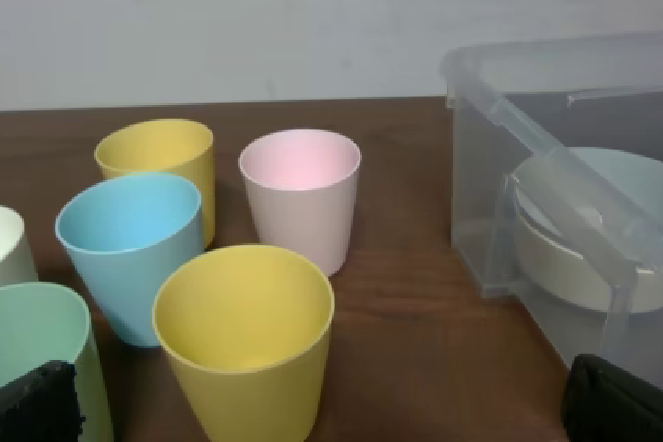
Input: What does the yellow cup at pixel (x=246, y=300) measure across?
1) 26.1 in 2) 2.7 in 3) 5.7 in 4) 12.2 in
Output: 2
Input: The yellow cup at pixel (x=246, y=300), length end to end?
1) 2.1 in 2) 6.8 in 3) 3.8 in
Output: 3
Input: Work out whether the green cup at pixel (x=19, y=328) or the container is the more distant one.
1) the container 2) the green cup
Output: 1
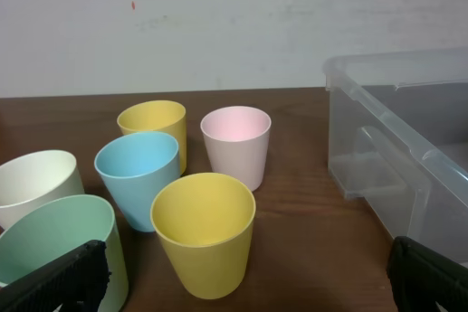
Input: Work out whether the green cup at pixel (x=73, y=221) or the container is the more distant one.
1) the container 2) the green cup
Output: 2
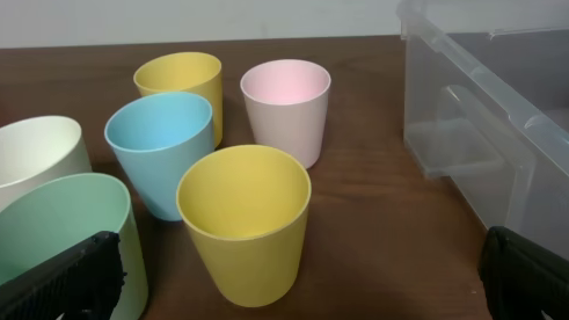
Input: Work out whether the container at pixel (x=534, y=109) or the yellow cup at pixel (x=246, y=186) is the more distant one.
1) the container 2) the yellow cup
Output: 2
